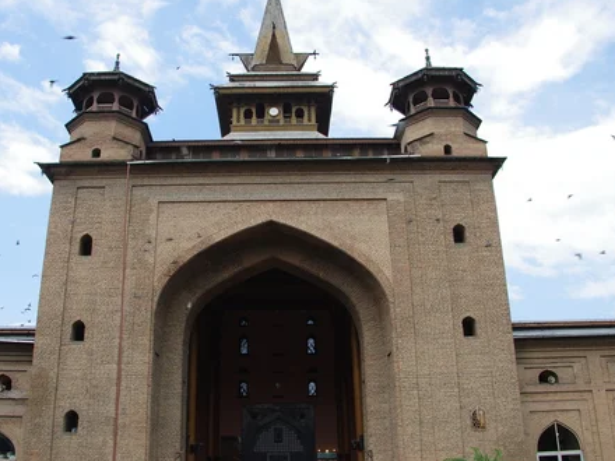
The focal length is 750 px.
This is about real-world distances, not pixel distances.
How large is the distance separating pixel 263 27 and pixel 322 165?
17.1 meters

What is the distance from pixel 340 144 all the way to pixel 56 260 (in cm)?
1089

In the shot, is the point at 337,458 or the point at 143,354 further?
the point at 337,458

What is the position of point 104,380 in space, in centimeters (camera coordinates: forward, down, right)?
(2298, 466, -631)

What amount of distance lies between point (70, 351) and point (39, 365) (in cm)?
102

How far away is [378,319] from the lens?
25.5m

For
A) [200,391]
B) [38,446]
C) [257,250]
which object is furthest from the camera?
[200,391]

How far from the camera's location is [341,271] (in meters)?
26.0

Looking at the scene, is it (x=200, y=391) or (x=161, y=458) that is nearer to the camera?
(x=161, y=458)

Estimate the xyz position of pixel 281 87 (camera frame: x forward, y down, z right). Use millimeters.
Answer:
(33835, -6483, -1173)

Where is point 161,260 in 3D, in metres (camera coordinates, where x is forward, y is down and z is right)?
(24.49, 0.99, -4.82)

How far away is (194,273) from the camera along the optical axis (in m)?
25.7

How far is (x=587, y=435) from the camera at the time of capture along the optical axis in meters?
24.5

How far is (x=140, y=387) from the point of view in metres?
22.9

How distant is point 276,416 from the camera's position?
3382 cm

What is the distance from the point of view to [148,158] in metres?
27.7

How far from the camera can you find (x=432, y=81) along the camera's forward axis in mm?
27902

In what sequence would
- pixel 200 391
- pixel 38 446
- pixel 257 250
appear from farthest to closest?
pixel 200 391
pixel 257 250
pixel 38 446

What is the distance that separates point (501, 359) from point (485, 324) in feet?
3.89

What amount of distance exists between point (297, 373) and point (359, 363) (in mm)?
8211

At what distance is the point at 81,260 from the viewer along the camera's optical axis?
80.4 ft

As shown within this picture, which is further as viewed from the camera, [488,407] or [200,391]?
[200,391]

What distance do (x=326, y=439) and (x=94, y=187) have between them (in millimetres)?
15777
